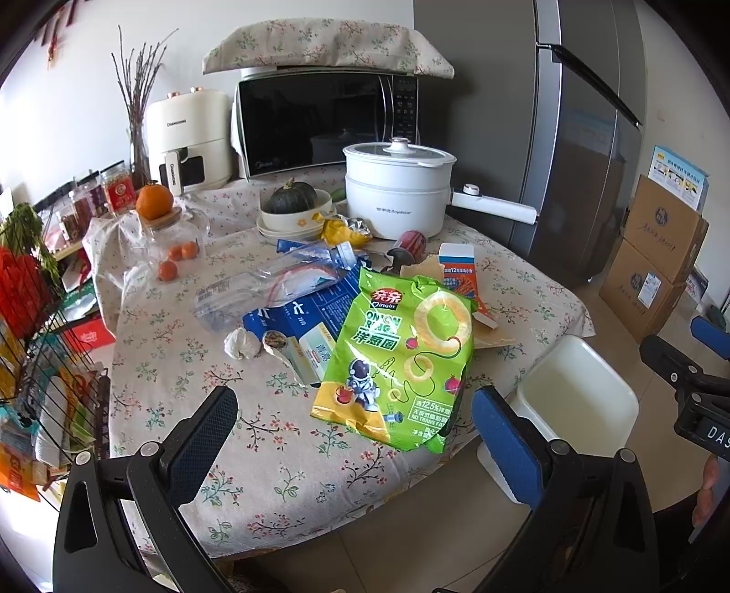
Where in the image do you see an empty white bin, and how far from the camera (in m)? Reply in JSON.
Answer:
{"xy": [577, 397], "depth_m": 0.430}

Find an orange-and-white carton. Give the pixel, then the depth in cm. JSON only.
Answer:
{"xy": [459, 283], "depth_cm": 40.8}

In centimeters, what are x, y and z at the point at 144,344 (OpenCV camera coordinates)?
(-34.1, 5.8, 35.2)

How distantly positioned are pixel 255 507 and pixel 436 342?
24.2 cm

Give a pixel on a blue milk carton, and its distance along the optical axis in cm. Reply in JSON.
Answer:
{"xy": [297, 329], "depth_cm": 31.6}

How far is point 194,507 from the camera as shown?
0.622 feet

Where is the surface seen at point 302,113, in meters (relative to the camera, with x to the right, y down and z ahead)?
(-0.128, -0.456, 0.532)

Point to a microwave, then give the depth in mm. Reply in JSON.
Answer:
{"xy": [326, 119], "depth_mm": 566}

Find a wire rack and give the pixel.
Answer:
(41, 365)

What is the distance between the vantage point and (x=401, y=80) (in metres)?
0.54

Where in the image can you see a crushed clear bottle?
[269, 288]

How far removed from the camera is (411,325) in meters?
0.28

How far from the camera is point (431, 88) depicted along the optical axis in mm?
708

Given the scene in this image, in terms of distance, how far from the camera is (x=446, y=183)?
0.51 meters

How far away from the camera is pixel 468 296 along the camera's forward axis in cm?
39.4

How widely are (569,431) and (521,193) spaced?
596mm

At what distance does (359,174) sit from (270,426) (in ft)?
1.51

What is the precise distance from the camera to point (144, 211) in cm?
40.1

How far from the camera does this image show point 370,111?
58.8 cm

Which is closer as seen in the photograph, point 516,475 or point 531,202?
point 516,475

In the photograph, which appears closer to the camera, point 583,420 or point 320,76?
point 583,420

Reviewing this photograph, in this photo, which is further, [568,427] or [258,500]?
[568,427]

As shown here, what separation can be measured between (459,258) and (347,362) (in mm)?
263
